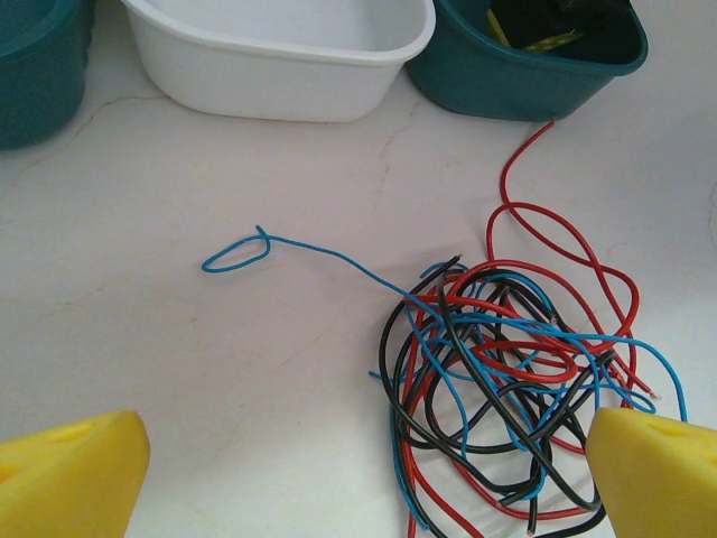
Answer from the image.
1. How should the TCP move, along its own three axes, to reach the white tray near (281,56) in centimetres? Reply in plain English.
To bring the fingertips to the white tray, the gripper must move 3.8 centimetres left, 7.2 centimetres up and 15.2 centimetres forward.
